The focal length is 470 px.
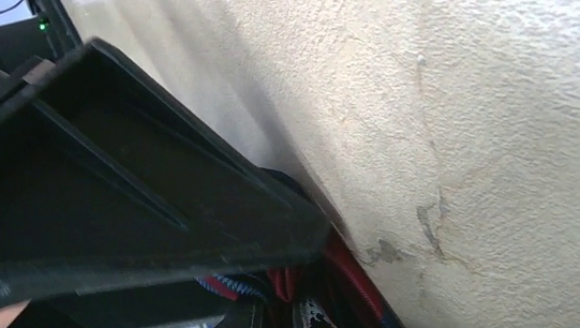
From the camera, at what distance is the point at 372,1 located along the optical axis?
0.278 feet

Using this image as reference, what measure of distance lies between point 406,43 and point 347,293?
0.243 ft

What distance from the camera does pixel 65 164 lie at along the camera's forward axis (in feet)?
0.389

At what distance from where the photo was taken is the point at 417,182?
0.094 metres

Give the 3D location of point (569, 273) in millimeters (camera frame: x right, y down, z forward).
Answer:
(43, 17, 71)

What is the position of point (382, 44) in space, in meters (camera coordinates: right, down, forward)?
(0.017, -0.022, 0.087)

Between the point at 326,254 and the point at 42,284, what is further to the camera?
the point at 326,254

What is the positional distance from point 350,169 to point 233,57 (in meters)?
0.060

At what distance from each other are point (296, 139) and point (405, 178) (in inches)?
1.73

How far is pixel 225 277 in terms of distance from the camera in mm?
135

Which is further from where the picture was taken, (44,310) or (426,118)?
(44,310)

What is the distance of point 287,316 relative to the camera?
13.3 centimetres

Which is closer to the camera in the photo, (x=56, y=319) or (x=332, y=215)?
(x=332, y=215)

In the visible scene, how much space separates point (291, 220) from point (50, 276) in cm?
5.8

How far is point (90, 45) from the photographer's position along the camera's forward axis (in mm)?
122

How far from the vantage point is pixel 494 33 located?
0.066 metres

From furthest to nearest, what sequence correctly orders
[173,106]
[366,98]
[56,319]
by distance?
[56,319] > [173,106] > [366,98]

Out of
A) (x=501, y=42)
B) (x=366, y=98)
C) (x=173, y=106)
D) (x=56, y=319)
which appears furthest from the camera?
(x=56, y=319)

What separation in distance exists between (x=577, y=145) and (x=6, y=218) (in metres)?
0.117

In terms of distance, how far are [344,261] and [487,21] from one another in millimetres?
80

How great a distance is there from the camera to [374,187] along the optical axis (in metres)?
0.108

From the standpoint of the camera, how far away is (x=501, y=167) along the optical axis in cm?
7.4

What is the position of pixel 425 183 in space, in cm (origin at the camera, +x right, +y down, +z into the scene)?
(2.7, 0.4, 9.2)
